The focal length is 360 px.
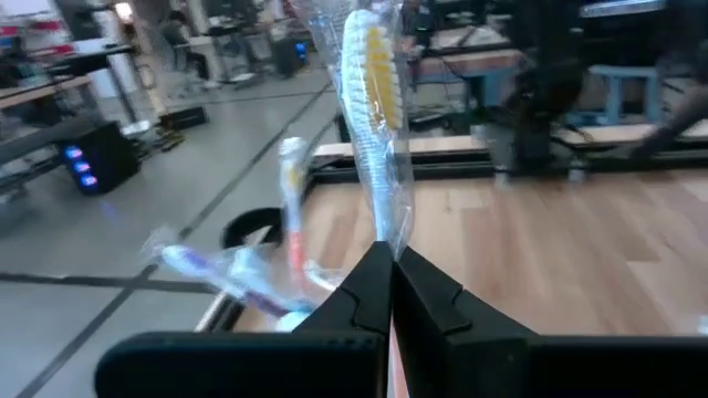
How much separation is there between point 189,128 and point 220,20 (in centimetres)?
171.5

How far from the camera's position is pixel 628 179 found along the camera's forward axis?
0.51 meters

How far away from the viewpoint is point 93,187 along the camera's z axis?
292.0cm

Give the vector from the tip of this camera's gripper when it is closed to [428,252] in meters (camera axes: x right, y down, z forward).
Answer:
(0.078, 0.042, 0.326)

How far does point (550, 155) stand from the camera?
0.54 meters

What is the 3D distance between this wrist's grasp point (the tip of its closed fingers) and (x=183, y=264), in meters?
0.18

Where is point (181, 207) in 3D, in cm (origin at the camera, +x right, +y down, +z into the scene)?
(-128.9, 3.8, 264.0)

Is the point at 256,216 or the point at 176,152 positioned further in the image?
the point at 176,152

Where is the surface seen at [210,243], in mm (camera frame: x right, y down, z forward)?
(-891, 256, 2189)

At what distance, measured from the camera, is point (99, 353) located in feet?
5.09

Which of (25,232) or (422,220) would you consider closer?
(422,220)

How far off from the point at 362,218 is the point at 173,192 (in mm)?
2804

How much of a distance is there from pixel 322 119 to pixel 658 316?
3.67m

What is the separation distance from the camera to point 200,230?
2.33 metres

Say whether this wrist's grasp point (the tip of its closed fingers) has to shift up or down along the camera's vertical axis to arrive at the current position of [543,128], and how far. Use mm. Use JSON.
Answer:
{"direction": "up", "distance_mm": 127}

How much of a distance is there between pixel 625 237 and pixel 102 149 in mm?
3521

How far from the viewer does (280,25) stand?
5.16 meters

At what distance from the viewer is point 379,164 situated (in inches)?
3.88

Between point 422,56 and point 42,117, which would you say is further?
point 42,117

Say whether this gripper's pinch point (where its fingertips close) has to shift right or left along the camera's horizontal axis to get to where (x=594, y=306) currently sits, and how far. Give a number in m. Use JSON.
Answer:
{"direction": "right", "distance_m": 0.214}

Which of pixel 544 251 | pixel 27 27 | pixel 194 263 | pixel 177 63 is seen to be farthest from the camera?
pixel 177 63

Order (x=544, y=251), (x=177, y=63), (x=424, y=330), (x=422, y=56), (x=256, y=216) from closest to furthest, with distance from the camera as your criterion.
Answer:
(x=424, y=330), (x=544, y=251), (x=256, y=216), (x=422, y=56), (x=177, y=63)

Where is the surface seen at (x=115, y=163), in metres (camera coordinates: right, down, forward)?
(-2.072, -0.337, 3.056)

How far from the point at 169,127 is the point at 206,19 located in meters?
1.81

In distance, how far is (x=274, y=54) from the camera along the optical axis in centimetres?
504.4

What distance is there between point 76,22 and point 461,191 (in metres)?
4.13

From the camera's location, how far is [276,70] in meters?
5.20
